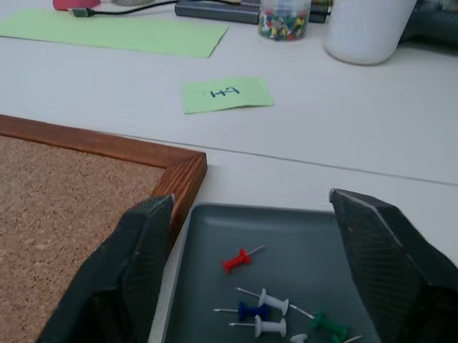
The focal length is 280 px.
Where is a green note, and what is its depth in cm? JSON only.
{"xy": [232, 92], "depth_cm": 25.8}
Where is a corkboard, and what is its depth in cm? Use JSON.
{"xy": [66, 196], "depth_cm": 15.2}
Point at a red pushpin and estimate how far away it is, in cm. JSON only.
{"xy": [242, 259], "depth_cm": 13.9}
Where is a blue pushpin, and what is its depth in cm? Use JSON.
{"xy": [244, 311], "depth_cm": 12.3}
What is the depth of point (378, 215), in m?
0.07
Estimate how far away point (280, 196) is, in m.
0.17
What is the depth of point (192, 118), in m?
0.23
